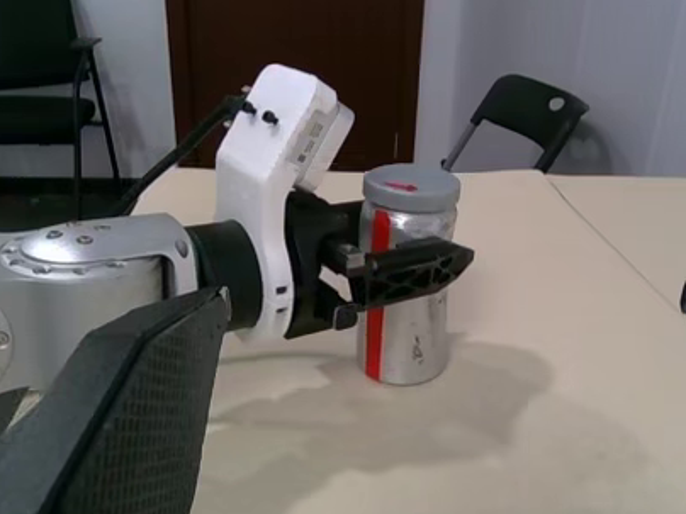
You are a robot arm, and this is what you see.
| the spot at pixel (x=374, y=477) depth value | 290 millimeters. |
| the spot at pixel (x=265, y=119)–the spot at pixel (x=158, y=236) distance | 63 millimeters. |
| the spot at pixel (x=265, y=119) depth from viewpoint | 274 millimeters. |
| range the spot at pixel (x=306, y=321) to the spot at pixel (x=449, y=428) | 87 millimeters. |
